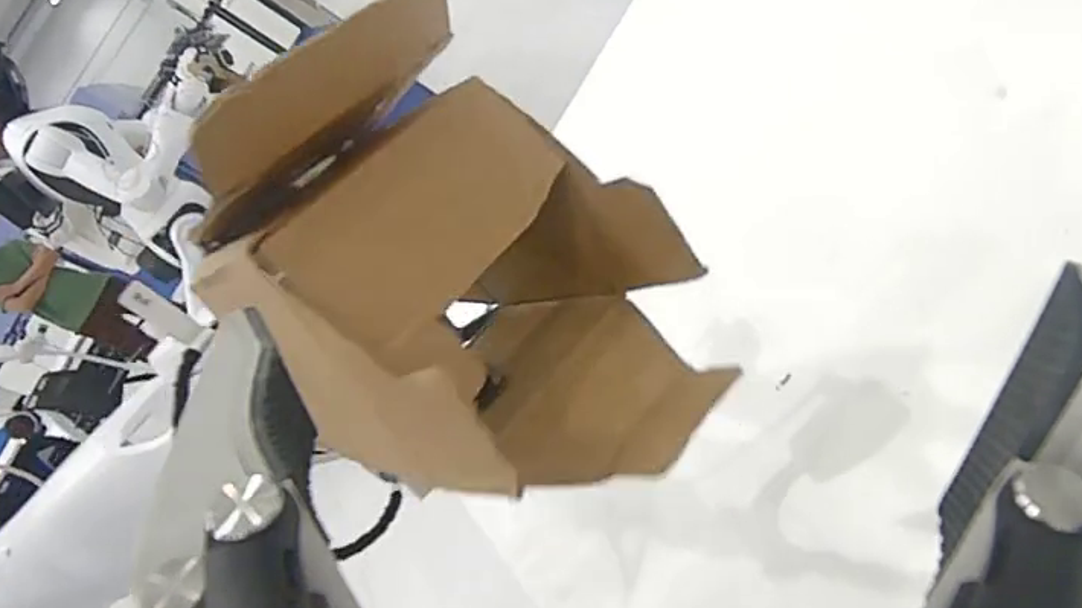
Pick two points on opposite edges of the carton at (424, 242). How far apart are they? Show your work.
Actual span ≈ 13.4 cm
Edge pixels: (274, 64), (620, 474)
Span in the image = √((620 - 274)² + (474 - 64)²) = 536 px
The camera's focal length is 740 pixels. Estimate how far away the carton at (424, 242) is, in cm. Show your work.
Depth = focal length · actual span / span in the image = 740 · 13.4 / 536 = 18.5 cm
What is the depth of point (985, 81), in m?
0.432
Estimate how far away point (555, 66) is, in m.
2.774
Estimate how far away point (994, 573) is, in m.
0.067
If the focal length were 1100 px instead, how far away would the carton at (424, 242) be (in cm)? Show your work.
Depth = focal length · actual span / span in the image = 1100 · 13.4 / 536 = 27.5 cm
